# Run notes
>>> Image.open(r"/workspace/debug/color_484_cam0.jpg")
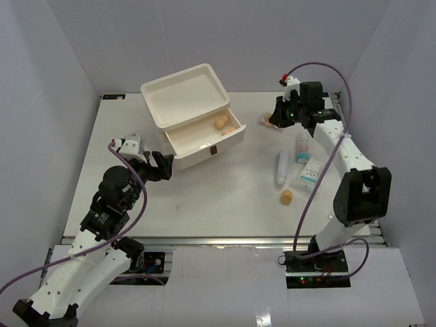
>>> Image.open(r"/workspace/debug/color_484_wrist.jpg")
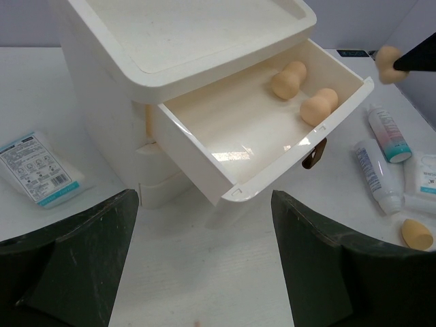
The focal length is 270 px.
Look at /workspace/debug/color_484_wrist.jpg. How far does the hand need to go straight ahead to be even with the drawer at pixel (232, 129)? 16.1 centimetres
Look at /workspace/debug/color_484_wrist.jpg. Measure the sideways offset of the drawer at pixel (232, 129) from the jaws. Right by 2.7 centimetres
